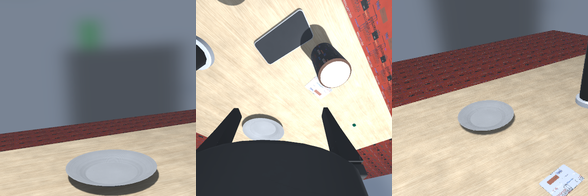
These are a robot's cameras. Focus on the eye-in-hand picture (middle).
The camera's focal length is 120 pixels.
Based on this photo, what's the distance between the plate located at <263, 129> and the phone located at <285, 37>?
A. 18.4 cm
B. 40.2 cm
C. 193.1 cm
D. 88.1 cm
B. 40.2 cm
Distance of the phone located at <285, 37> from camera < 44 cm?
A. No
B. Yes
B. Yes
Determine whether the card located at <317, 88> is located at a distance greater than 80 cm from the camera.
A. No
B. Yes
A. No
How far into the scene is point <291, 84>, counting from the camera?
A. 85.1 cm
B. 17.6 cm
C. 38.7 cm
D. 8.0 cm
C. 38.7 cm
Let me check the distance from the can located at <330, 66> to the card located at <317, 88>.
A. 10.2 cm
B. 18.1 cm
B. 18.1 cm
